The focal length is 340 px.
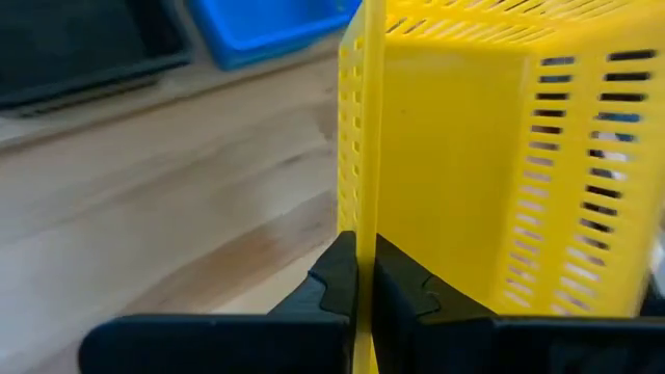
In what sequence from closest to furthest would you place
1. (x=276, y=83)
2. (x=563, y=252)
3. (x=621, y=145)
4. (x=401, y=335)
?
(x=401, y=335) → (x=621, y=145) → (x=563, y=252) → (x=276, y=83)

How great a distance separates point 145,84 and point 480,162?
0.218 metres

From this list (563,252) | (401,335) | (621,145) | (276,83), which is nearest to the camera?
(401,335)

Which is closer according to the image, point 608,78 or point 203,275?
point 608,78

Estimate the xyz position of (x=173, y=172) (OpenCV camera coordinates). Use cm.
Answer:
(-13.3, -1.5, 27.5)

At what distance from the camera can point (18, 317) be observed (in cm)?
22.0

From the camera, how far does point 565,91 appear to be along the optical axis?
18.4 centimetres

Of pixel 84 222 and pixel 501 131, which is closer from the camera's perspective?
pixel 501 131

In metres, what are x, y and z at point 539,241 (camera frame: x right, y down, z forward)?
(0.124, 0.031, 0.202)

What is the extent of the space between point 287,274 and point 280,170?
96 millimetres

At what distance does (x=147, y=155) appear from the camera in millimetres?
268

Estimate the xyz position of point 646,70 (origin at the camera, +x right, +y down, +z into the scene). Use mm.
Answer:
(143, -55, 153)

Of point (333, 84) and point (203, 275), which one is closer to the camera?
point (203, 275)

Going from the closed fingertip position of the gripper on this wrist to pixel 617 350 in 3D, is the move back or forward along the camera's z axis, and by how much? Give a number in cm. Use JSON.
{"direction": "back", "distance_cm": 7.4}

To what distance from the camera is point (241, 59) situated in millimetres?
221

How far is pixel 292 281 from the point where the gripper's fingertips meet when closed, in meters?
0.215

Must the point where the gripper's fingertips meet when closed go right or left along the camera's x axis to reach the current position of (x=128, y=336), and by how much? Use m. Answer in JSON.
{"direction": "left", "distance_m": 0.031}

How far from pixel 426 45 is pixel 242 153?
18.7cm

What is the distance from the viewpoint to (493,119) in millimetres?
198

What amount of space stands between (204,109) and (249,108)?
0.040 meters

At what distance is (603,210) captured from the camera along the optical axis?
0.172 metres

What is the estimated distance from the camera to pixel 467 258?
0.701 ft

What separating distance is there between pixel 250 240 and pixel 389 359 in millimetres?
238

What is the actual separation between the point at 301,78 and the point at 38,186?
232 millimetres

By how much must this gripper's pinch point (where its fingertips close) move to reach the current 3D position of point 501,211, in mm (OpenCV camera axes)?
(96, -6, 104)

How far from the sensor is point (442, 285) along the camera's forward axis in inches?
2.74

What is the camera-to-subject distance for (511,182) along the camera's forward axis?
0.210m
